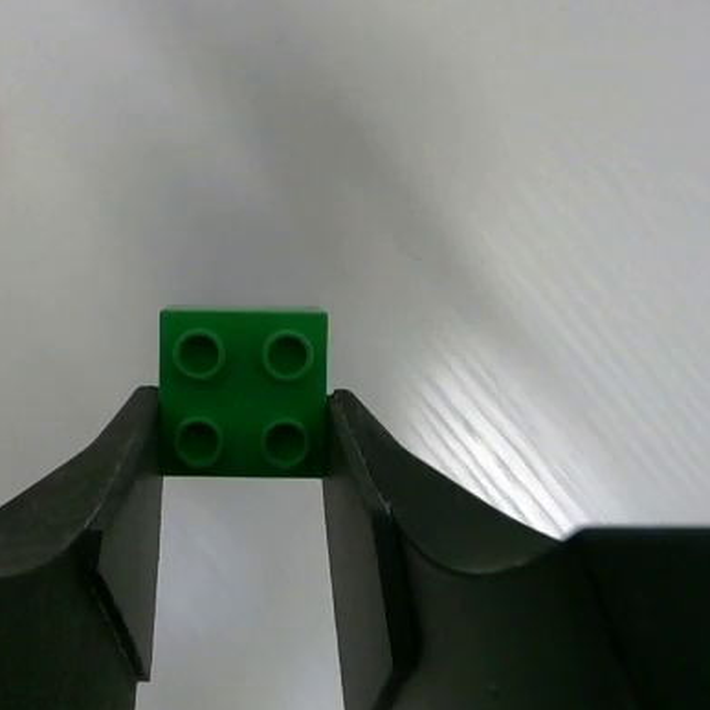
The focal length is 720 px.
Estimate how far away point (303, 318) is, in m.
0.138
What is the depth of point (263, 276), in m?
0.228
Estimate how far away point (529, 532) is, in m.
0.077
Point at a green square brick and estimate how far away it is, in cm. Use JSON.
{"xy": [243, 371], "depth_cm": 13.7}
